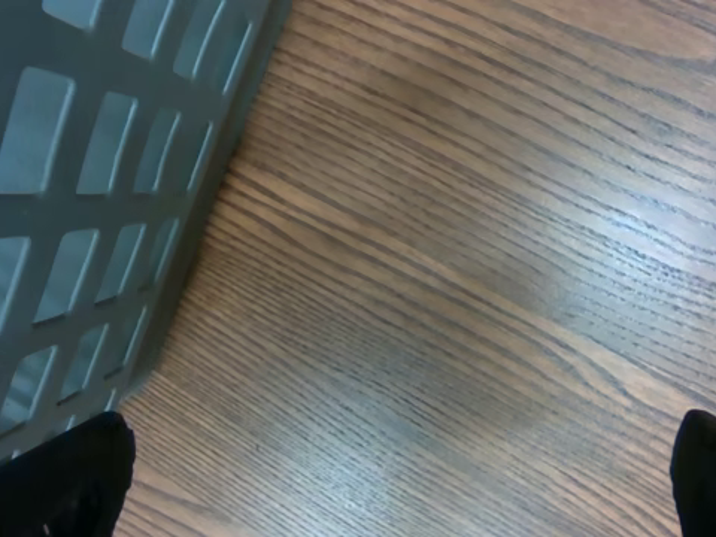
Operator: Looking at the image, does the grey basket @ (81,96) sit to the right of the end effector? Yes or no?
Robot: No.
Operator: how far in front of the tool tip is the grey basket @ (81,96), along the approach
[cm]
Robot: 5.8 cm along the approach axis.
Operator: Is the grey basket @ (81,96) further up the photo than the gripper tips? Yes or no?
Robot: Yes.
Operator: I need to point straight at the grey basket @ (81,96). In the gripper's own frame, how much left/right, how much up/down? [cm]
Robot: Move 7.8 cm to the left and 5.8 cm up.
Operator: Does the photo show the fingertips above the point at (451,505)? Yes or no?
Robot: Yes.
